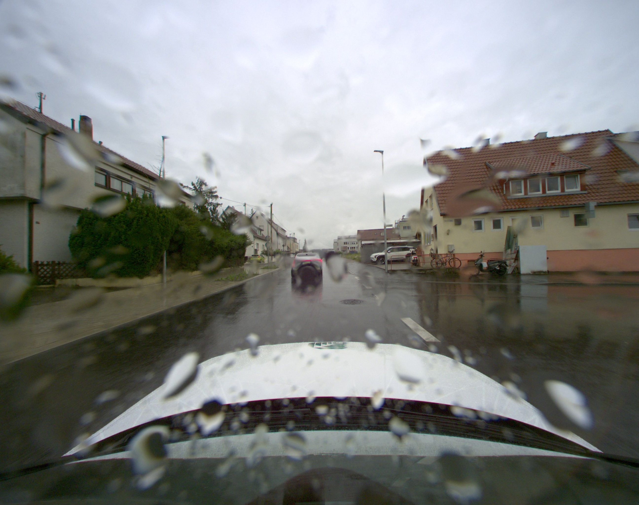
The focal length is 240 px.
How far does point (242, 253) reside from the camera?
82.6 feet

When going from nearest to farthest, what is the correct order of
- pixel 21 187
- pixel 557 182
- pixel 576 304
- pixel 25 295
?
pixel 25 295
pixel 21 187
pixel 576 304
pixel 557 182

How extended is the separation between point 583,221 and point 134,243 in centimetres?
2447

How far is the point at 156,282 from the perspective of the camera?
41.3 ft

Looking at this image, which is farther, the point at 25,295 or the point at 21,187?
the point at 21,187

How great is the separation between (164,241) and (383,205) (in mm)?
12681

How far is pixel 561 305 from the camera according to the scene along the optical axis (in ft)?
46.3

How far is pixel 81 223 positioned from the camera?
35.0ft

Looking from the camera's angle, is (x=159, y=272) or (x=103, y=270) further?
(x=159, y=272)

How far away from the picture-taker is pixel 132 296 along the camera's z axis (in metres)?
11.2

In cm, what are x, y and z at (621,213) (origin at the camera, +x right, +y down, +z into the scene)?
(1692, -210, 1361)

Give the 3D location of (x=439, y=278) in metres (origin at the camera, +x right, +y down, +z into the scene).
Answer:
(5.97, 1.39, 12.39)

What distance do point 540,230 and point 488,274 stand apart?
388 centimetres

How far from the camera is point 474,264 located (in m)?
13.6

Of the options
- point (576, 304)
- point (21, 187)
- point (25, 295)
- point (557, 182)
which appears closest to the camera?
point (25, 295)

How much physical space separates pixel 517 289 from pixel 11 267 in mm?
21579

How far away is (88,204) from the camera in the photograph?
12.2 meters

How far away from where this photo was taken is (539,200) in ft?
47.7

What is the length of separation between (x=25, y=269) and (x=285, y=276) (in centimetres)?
966

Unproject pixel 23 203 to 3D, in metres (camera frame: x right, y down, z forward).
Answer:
(-12.57, -1.96, 10.00)

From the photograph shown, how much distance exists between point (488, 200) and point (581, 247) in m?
5.60

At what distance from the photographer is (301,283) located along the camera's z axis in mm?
14127

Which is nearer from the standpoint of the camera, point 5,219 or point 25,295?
point 25,295
